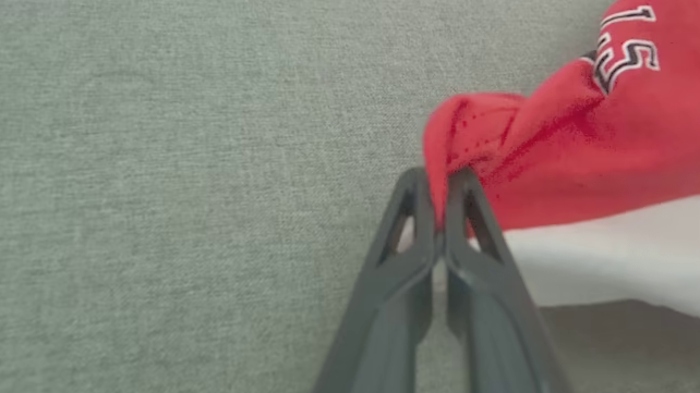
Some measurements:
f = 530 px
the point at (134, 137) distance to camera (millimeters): 171
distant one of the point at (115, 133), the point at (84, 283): point at (115, 133)
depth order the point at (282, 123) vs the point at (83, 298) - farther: point at (282, 123)
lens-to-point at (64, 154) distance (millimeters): 164
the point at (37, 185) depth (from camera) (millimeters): 157
